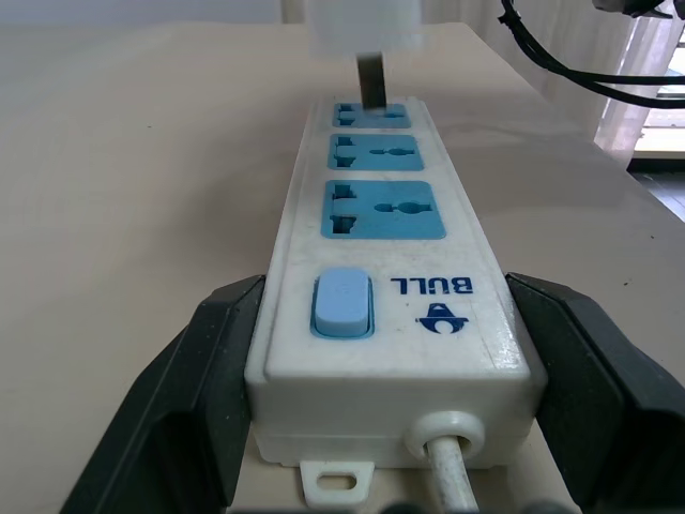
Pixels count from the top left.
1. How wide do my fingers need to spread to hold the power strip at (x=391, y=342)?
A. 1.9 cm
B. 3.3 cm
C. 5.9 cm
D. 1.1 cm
C
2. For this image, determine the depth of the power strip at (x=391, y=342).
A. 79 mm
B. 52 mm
A
